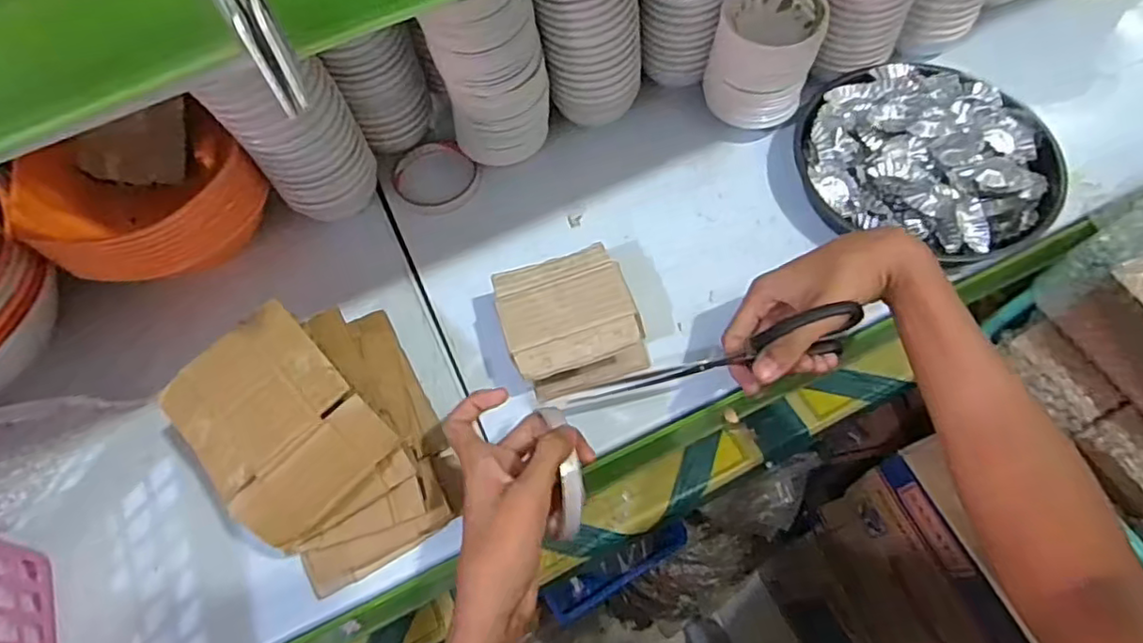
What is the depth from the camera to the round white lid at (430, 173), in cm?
60.0
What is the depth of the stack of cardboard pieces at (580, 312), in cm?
49.5
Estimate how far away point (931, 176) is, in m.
0.529
